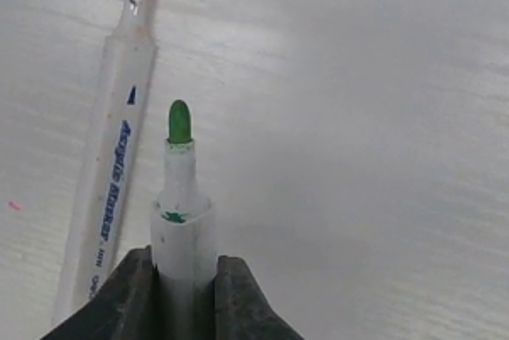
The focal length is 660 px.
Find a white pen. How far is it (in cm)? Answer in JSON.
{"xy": [131, 49], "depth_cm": 16.9}
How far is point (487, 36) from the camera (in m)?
0.158
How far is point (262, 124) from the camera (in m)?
0.171
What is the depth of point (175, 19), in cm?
16.9
